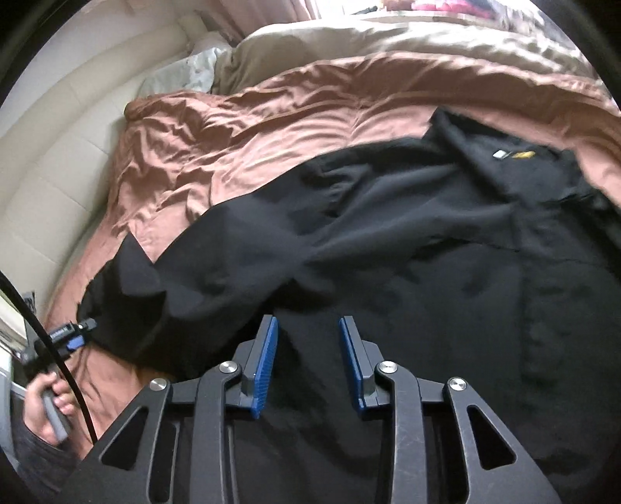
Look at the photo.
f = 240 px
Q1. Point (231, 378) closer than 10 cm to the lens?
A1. Yes

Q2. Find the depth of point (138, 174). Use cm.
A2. ~56.2 cm

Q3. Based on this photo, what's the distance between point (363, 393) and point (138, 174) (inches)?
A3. ~30.2 in

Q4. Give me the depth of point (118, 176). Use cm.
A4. ~59.2 cm

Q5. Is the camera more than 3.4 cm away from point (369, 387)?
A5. Yes

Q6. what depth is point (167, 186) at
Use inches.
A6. ~21.4 in

